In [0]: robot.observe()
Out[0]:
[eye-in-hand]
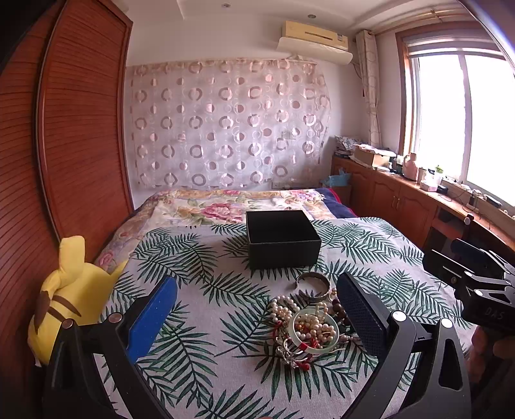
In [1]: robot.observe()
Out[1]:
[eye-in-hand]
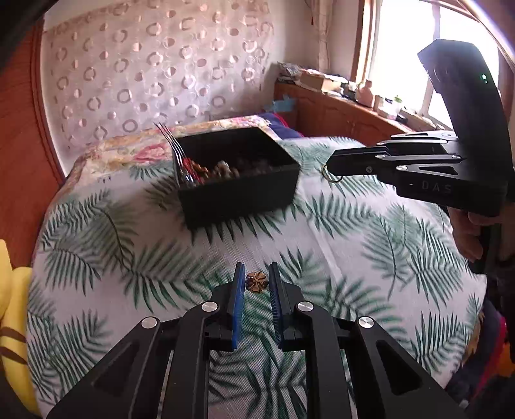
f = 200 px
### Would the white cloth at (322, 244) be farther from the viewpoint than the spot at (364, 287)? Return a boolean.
True

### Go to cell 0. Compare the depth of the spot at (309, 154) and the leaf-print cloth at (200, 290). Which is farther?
My answer is the spot at (309, 154).

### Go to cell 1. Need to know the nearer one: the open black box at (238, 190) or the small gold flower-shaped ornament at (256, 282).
Going with the small gold flower-shaped ornament.

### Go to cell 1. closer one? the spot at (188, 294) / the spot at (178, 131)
It's the spot at (188, 294).

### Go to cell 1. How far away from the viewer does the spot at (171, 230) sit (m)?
That's 0.202 m.

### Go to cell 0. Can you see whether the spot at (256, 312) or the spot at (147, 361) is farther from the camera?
The spot at (256, 312) is the farther one.

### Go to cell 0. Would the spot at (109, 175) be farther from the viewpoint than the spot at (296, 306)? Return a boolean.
True

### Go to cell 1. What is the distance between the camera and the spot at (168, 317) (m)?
Estimated at 0.137 m.

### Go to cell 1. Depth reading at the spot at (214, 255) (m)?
That's 0.185 m.

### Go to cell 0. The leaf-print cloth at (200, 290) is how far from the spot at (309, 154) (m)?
About 2.189 m apart.

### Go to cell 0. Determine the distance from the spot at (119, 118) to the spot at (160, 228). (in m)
Best guess: 1.023 m.

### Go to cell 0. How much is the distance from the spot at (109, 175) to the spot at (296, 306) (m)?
I'd say 1.202 m.

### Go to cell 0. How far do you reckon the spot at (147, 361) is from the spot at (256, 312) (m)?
I'd say 0.171 m.

